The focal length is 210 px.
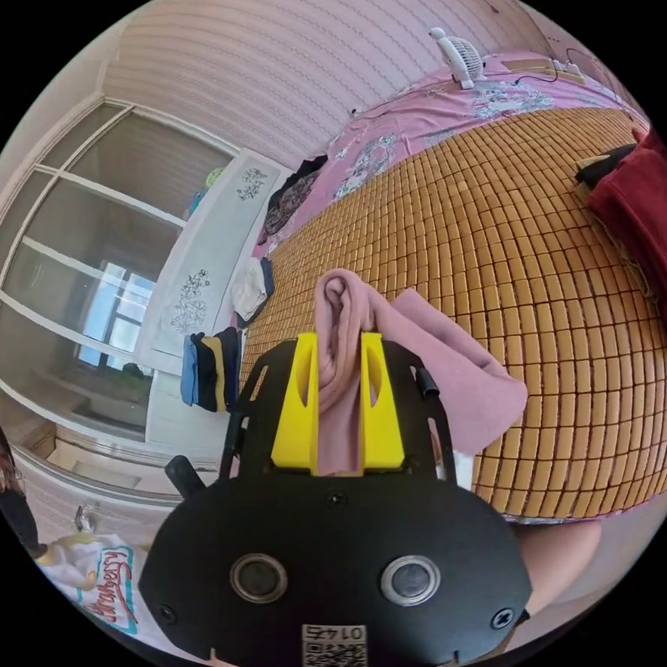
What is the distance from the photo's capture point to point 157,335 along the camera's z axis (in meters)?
1.082

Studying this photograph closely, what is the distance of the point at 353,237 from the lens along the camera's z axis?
635 mm

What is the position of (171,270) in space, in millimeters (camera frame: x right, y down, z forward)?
(-1103, -427, 1156)

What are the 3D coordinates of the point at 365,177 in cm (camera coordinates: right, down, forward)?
(12.9, -63.6, 72.1)

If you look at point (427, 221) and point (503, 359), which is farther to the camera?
point (427, 221)

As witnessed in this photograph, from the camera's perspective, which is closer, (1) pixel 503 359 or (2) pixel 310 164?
(1) pixel 503 359

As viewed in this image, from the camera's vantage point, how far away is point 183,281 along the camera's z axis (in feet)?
3.938

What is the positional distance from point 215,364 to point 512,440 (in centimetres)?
102.8

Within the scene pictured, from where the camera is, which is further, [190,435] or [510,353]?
[190,435]

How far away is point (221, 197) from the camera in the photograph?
4.580ft

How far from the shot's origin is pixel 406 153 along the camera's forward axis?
0.572 metres

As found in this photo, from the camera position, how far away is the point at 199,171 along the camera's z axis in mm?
1404

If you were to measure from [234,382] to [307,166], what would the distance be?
5.091 ft

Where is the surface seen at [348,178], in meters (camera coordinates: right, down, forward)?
(0.067, -0.724, 0.832)

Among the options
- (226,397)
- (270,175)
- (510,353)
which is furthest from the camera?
(270,175)

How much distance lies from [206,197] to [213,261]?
1.986 feet

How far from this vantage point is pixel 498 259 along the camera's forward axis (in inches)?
11.37

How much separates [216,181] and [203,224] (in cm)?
47.8

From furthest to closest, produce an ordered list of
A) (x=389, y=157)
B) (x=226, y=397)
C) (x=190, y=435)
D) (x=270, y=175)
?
(x=270, y=175), (x=190, y=435), (x=226, y=397), (x=389, y=157)

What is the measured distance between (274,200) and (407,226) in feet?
4.530

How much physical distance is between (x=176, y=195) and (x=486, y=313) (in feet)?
7.294

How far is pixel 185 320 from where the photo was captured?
47.03 inches

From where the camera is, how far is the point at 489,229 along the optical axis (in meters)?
0.312
